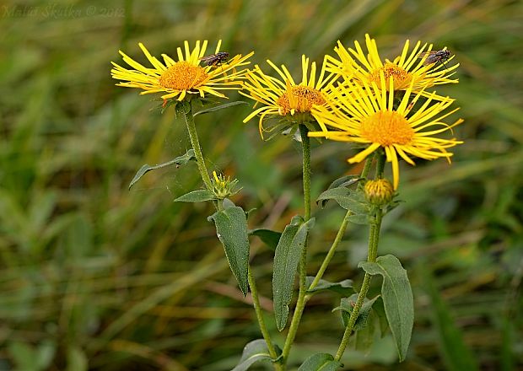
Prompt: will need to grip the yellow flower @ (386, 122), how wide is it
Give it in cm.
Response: 3.4 centimeters

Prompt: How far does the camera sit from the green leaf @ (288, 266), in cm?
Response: 24.2 centimeters

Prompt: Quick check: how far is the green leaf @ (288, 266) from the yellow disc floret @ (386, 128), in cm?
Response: 3.8 centimeters

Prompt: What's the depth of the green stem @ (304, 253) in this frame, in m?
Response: 0.253 meters

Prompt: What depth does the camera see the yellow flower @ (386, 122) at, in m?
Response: 0.236 meters

